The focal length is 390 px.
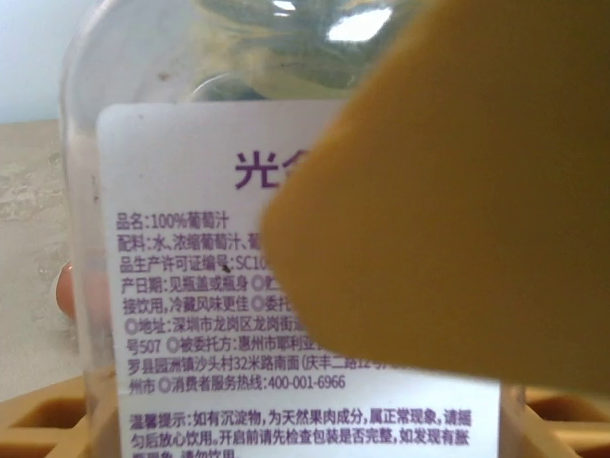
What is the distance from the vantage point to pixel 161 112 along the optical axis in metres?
0.048

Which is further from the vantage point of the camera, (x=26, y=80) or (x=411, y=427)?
(x=26, y=80)

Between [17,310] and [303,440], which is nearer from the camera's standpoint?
[303,440]

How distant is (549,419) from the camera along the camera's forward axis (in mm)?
68

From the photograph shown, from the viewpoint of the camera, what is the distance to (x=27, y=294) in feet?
1.112

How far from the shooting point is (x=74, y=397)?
0.073 meters

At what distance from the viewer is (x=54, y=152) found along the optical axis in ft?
1.604

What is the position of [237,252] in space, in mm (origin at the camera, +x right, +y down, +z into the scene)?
(-9, 3, 50)

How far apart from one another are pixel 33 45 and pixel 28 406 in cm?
58.1

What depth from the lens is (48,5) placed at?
1.565ft

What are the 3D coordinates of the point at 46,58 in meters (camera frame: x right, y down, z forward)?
(-0.343, -0.226, 0.509)

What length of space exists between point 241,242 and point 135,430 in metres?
0.029

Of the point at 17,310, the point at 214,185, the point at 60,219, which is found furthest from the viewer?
the point at 60,219

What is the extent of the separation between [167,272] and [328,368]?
2.5 centimetres

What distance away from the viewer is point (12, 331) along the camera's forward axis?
0.312m

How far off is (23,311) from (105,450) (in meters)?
0.339

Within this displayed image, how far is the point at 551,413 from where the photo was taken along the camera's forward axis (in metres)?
0.069

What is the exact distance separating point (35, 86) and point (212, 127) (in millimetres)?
617

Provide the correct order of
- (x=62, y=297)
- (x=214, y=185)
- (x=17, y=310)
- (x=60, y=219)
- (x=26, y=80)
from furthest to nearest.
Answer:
(x=26, y=80) > (x=60, y=219) > (x=17, y=310) > (x=62, y=297) > (x=214, y=185)

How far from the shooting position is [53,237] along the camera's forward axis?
1.284ft

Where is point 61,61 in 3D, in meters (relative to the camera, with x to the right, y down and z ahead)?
(-0.331, -0.228, 0.522)

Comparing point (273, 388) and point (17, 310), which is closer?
point (273, 388)

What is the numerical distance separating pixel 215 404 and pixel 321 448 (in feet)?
0.051
